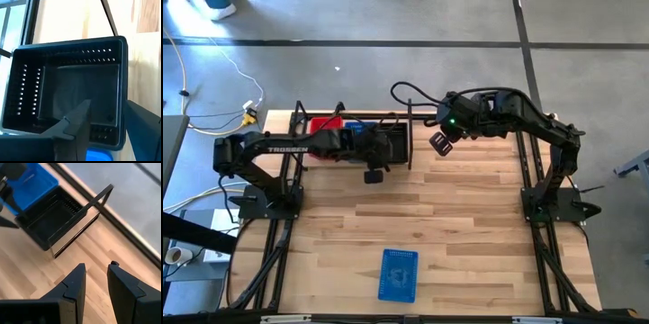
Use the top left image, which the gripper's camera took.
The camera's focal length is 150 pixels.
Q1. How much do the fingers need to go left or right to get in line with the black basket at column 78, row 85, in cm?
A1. Left: 4.1 cm

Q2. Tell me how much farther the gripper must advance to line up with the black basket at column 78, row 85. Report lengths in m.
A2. 0.130 m

